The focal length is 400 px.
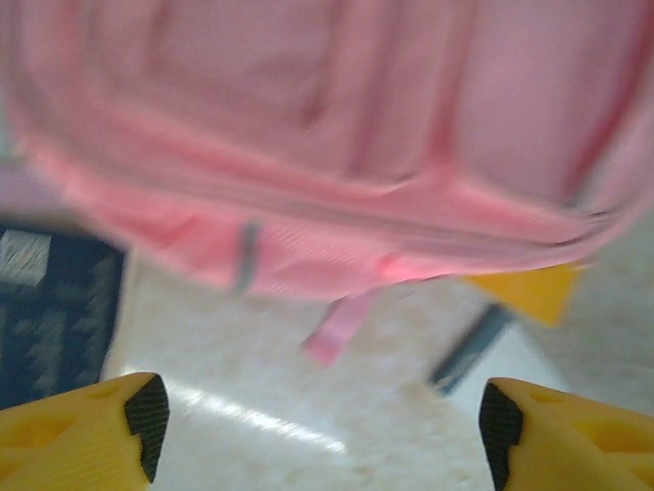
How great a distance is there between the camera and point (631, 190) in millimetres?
243

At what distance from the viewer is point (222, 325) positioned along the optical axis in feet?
0.963

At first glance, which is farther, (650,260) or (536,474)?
(650,260)

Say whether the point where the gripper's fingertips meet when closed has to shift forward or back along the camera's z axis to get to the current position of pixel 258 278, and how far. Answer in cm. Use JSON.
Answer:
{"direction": "forward", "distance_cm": 13.3}

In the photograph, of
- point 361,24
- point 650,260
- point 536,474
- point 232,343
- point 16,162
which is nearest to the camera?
point 536,474

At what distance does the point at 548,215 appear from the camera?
0.233 metres

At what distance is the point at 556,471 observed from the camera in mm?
66

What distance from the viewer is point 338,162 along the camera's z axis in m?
0.197

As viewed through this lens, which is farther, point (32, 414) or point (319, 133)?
point (319, 133)

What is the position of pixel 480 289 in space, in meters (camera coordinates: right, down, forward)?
(0.144, 0.037, 0.359)

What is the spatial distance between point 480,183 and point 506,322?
0.198m

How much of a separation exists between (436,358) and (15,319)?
0.314 metres

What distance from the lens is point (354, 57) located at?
194mm

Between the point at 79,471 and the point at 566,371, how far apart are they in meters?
0.453

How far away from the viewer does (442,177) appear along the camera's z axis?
0.210m

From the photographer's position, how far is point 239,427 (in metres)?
0.306

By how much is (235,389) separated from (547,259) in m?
0.236

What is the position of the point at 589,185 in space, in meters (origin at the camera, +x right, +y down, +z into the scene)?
(0.157, -0.037, 0.233)

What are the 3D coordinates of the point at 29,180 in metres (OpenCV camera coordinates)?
(-0.180, -0.042, 0.246)

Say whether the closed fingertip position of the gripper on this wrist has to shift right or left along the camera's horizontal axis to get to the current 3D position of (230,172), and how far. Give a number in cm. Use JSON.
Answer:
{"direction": "left", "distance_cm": 4.4}

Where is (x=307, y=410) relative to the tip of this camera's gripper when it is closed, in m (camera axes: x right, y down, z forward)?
(-0.011, 0.095, 0.228)

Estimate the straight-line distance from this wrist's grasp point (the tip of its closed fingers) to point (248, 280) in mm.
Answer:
138

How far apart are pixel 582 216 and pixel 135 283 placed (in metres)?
0.288

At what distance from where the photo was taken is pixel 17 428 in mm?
70

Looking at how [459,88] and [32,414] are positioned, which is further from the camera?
[459,88]

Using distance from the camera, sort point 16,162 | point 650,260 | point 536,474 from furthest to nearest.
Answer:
point 650,260, point 16,162, point 536,474

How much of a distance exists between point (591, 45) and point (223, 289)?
0.278 meters
